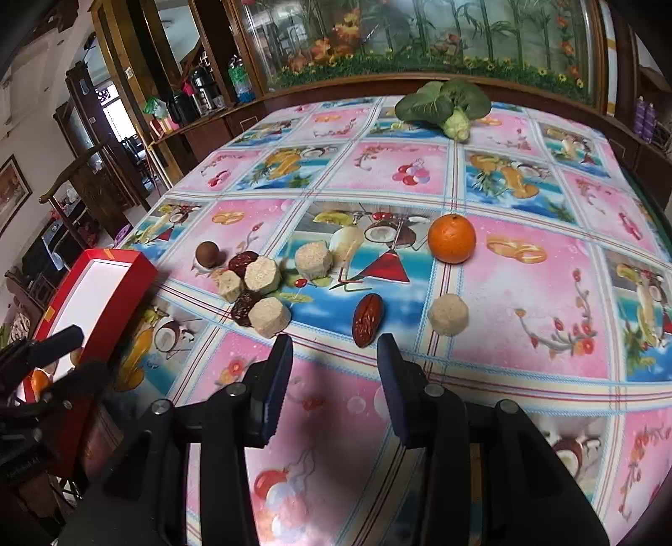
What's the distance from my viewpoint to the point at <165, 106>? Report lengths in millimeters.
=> approximately 1253 mm
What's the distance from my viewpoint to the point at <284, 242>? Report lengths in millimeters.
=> approximately 219 mm
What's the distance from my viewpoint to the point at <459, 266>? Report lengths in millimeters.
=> approximately 163 mm
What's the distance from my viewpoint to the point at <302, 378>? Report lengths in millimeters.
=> approximately 139 mm
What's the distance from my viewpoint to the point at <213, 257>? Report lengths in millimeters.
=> approximately 212 mm
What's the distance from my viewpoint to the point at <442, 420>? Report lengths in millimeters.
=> approximately 61 mm
